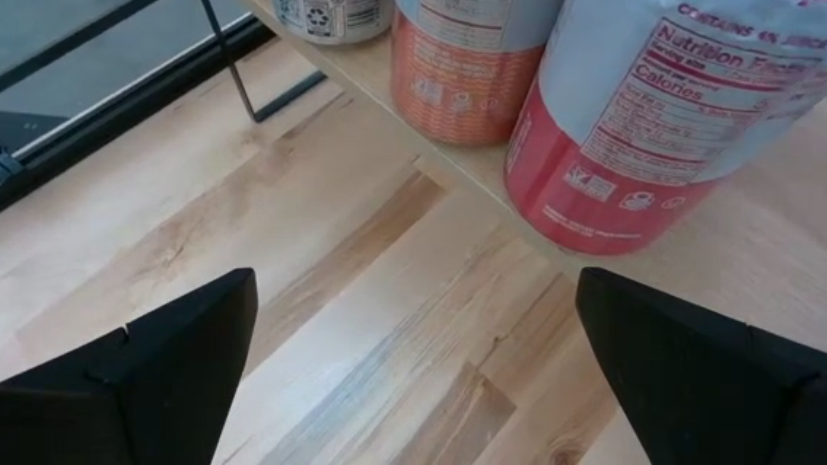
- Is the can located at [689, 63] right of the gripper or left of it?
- Right
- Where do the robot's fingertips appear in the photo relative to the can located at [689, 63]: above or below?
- Below
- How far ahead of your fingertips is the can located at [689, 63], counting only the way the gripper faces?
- Around 1.8 centimetres
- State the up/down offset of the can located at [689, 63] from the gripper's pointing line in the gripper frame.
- 5.0 centimetres up
